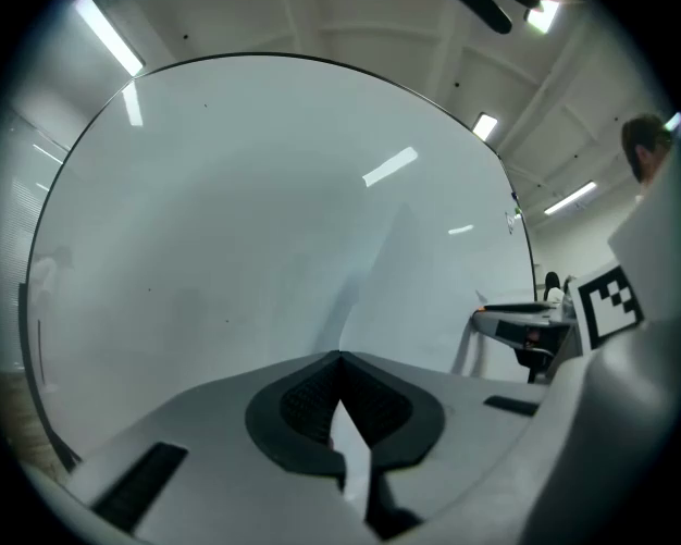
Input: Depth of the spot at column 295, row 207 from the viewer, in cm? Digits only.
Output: 14.5
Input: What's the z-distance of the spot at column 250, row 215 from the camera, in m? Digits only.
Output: 0.131
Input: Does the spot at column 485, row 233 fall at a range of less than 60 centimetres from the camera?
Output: yes
